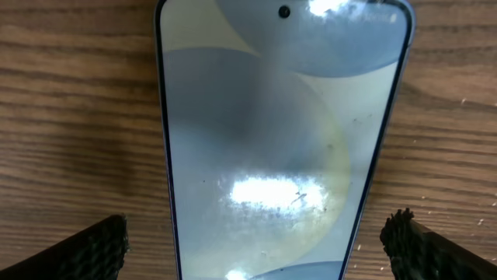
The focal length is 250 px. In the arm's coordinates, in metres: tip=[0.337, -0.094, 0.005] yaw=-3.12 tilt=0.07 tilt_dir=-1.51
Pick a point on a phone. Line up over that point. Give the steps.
Phone: at (280, 68)
Spot straight below the gripper: (246, 214)
Offset right in the picture ≈ 0.010 m
Offset up in the picture ≈ 0.059 m
Picture right, in the arm's axes = (cos(yaw), sin(yaw)) = (cos(-3.12), sin(-3.12)) = (-1.000, -0.022)
Picture up, in the arm's axes = (-sin(yaw), cos(yaw)) = (0.022, -1.000)
Move = offset right × picture right + offset up × picture up = 0.010 × (-1.000, -0.022) + 0.059 × (0.022, -1.000) = (-0.009, -0.059) m
Goal = tip + move = (0.337, -0.094) + (-0.009, -0.059) = (0.328, -0.153) m
Length of the move = √((-0.009)² + (-0.059)²) = 0.060 m
Lined up to begin with (within 0.02 m)? 0.060 ≥ 0.02, so no
